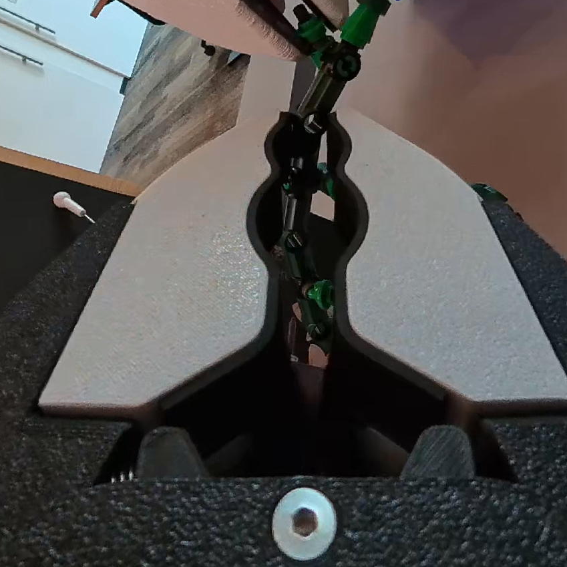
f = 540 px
Please tell me the depth of the surface at (179, 268) as seen from the camera. In millimetres, please. Reply in plain English. 85mm from the camera.
Please tell me the depth of the surface at (138, 360) as seen from the camera. In millimetres, please. Reply in plain English. 75mm from the camera.
Please tell me the depth of the surface at (473, 293) as seen from the camera. In millimetres, please. Reply in plain English. 79mm from the camera.
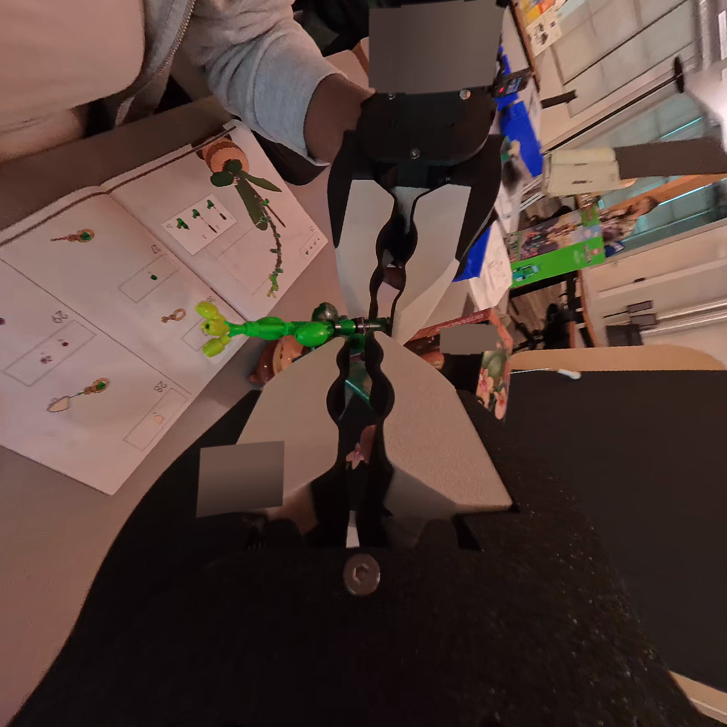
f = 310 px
Please tell me the depth of the brown LEGO pot at (267, 361) as seen from the camera. In millimetres, please. Reply in plain English. 317mm from the camera.
Please tell me the depth of the surface at (590, 511) as seen from the camera. In millimetres, please. Reply in plain English. 288mm from the camera.
Please tell me the depth of the flower-printed box at (492, 377) as seen from the camera. In millimetres, please. Reply in plain English. 329mm from the camera.
